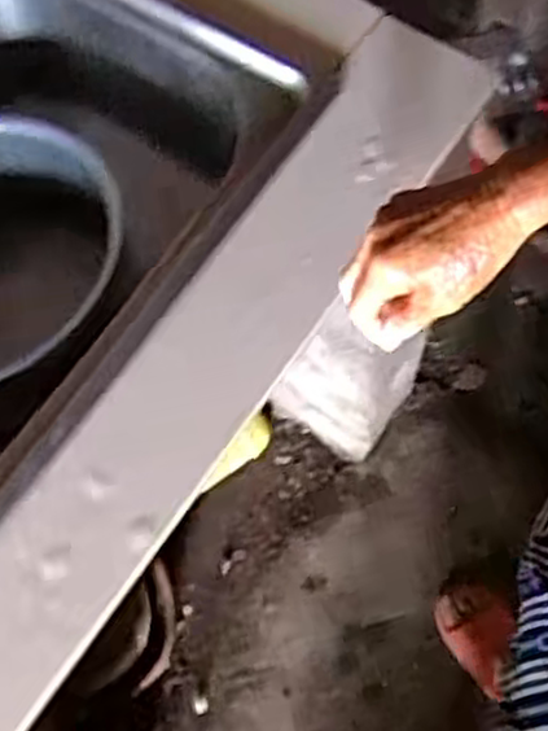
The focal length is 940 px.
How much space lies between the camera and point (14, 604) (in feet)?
1.88

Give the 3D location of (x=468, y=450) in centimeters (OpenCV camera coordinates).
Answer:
(28.0, 11.9, 134.5)

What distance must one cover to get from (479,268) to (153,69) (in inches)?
15.20

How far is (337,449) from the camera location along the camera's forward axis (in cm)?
134.2

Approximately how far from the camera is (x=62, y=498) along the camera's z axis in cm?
59.0

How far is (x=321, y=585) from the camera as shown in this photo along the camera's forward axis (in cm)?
128.6

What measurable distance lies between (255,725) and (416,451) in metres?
0.41

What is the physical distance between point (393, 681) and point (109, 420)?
0.75 metres

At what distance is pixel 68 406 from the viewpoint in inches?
23.90

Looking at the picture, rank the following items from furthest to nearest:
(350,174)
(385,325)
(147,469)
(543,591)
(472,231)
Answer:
(350,174) > (147,469) > (385,325) > (472,231) > (543,591)

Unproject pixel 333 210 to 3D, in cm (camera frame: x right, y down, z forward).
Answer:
(4.3, -11.2, 66.5)

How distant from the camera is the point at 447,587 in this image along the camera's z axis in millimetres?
1260

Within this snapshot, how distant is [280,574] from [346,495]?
138mm

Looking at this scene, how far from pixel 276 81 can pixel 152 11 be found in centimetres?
12.4

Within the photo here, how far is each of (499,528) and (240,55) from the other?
2.693 ft

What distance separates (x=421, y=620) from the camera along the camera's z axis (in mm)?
1259

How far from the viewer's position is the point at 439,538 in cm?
130.4

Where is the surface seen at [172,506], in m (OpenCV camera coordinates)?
(-0.060, 0.084, 0.597)

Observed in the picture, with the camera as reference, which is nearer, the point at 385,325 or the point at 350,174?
the point at 385,325

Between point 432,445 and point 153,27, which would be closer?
point 153,27

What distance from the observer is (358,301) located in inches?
20.98

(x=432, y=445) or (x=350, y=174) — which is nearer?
(x=350, y=174)

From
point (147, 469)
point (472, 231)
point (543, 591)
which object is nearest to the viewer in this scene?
point (543, 591)
